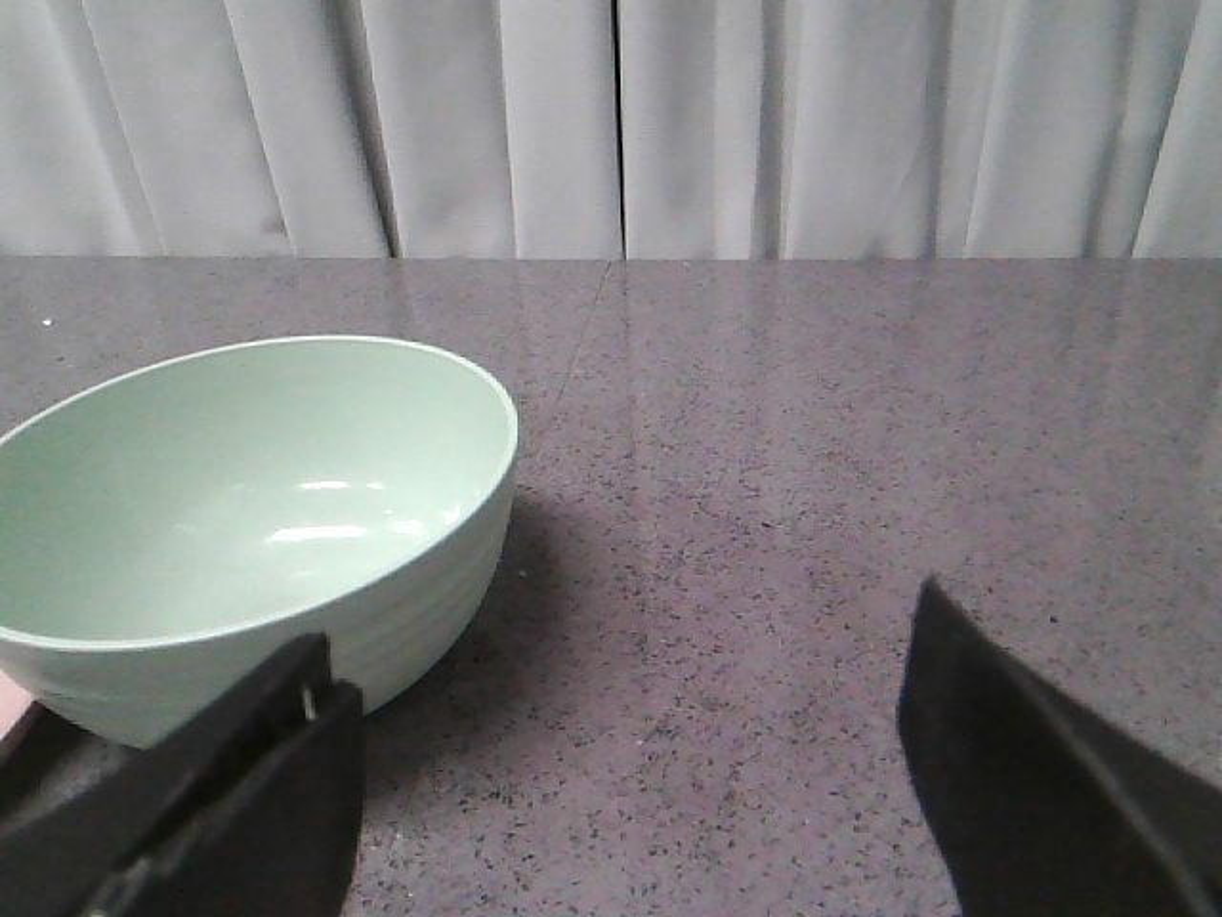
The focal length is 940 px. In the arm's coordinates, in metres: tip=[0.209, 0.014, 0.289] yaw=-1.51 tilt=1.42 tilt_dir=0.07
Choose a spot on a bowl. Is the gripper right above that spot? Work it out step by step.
Bowl: pixel (231, 501)
Spot straight below the gripper: below the image
Error right in the image ≈ -0.182 m
Error up in the image ≈ 0.272 m
Image right, in the arm's axes = (cos(yaw), sin(yaw)) = (cos(-1.51), sin(-1.51)) = (0.061, -0.998)
Image up, in the arm's axes = (-sin(yaw), cos(yaw)) = (0.998, 0.061)
Move = error right · image right + error up · image up = -0.182 · (0.061, -0.998) + 0.272 · (0.998, 0.061) = (0.260, 0.198) m
New position = tip + move = (0.209, 0.014) + (0.260, 0.198) = (0.469, 0.212) m
Distance to move = √(0.260² + 0.198²) = 0.327 m
Lined up (within 0.02 m)? 0.327 ≥ 0.02, so no
